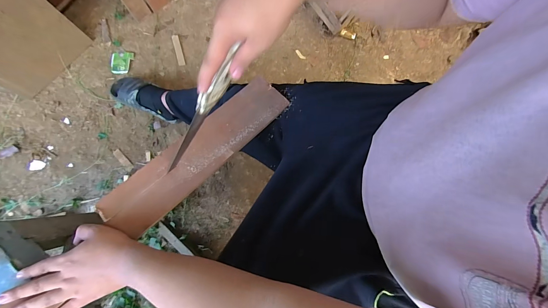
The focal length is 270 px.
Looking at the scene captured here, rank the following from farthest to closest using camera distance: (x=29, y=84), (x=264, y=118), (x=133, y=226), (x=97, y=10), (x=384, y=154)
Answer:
(x=97, y=10) > (x=29, y=84) > (x=264, y=118) > (x=133, y=226) > (x=384, y=154)

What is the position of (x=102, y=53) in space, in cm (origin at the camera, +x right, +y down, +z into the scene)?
(-67.3, -39.6, 104.4)

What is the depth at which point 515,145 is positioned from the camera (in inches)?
8.45

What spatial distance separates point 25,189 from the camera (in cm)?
97.8

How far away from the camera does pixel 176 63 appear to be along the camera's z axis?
1055 mm

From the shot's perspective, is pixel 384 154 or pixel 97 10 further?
pixel 97 10

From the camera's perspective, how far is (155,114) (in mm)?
1000

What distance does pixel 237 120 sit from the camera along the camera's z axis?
0.549m

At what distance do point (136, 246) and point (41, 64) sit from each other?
3.204 ft

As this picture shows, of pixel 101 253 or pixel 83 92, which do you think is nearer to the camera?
pixel 101 253

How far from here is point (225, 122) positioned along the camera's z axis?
54.3 centimetres

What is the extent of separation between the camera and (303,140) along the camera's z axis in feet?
1.690

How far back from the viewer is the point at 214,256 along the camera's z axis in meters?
0.950

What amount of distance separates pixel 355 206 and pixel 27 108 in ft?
4.120

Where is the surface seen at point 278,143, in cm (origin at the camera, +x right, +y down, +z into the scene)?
(1.0, -2.2, 56.8)

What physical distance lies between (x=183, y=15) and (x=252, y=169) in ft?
2.286

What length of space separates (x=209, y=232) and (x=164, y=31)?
2.691ft

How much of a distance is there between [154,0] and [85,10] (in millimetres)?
285

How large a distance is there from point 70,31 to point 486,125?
127.1 centimetres

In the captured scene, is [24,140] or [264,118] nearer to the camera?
[264,118]

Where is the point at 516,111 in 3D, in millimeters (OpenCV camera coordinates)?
(195, -34, 213)

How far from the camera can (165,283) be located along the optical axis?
13.29 inches

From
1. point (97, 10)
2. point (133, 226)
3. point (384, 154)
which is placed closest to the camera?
point (384, 154)
